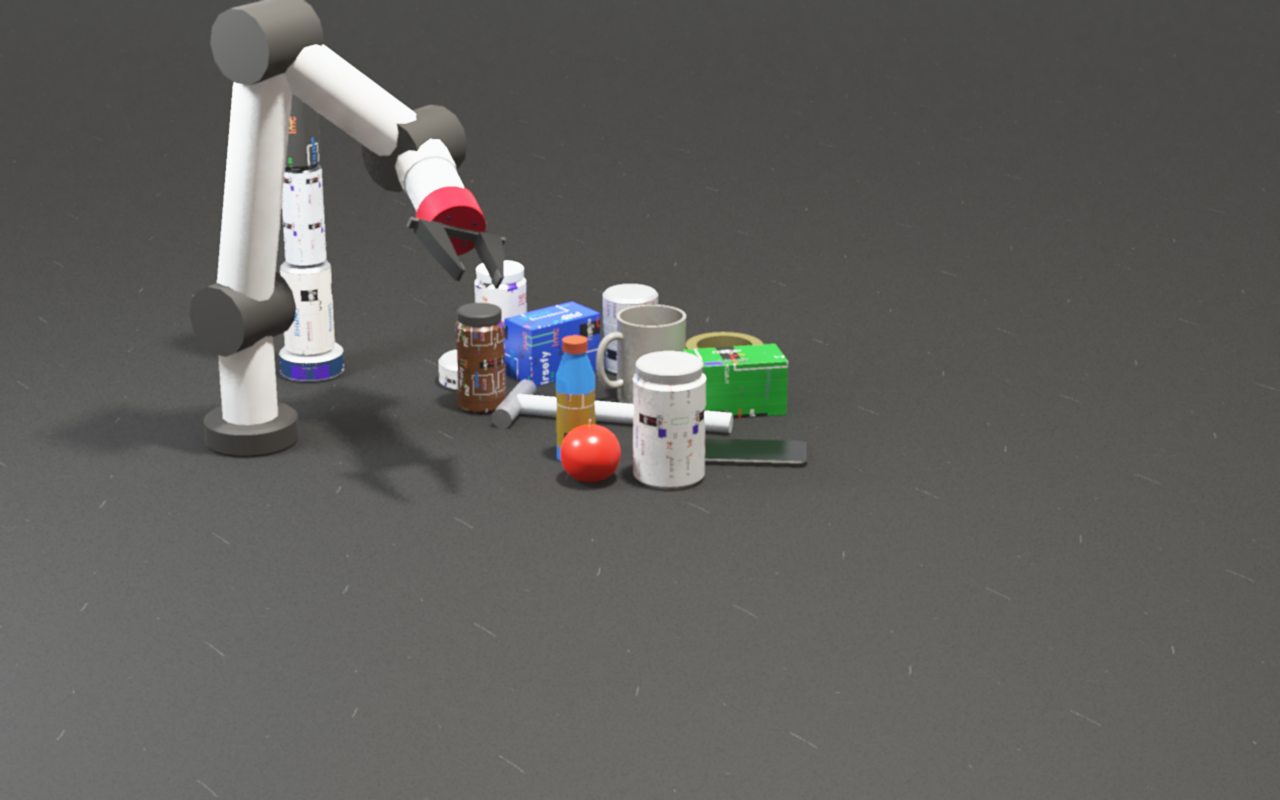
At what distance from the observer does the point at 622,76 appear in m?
4.71

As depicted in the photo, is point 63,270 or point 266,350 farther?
point 63,270

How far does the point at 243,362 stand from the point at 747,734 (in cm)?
92.6

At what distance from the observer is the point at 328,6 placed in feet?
17.94

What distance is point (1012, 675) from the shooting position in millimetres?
2167

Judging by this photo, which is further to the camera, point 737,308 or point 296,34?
point 737,308

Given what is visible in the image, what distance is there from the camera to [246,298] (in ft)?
8.67

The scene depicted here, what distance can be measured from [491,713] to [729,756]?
0.24 metres

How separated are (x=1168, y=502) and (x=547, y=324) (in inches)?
33.53

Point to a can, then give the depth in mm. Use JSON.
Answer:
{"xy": [304, 217], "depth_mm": 2877}

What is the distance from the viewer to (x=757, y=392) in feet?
9.23

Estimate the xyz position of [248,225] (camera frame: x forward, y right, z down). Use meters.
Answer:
(2.603, -0.465, -0.207)

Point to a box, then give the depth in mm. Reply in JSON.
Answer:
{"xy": [744, 380], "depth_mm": 2804}

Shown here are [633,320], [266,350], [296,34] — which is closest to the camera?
[296,34]

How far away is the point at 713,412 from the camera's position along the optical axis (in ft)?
9.09

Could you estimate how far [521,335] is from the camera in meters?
2.92

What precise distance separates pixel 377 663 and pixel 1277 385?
136.9 cm

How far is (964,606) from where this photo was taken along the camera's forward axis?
2.31m

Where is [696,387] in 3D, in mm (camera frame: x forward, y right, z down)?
(2567, 66, -15)
